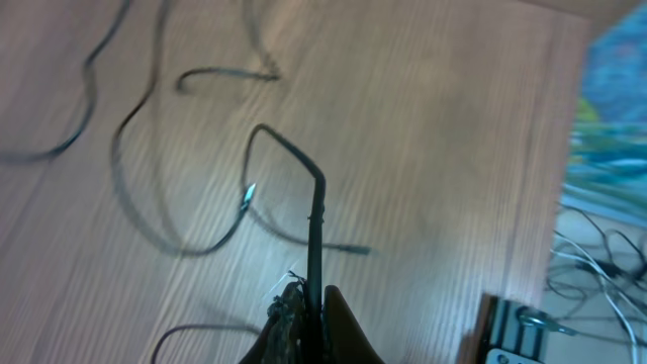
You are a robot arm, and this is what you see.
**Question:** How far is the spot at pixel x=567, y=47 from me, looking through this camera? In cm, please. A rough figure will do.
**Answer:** 44 centimeters.

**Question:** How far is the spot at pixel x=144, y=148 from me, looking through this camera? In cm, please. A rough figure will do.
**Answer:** 42 centimeters.

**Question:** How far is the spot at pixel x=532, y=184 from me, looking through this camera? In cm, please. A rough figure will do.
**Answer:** 41 centimeters.

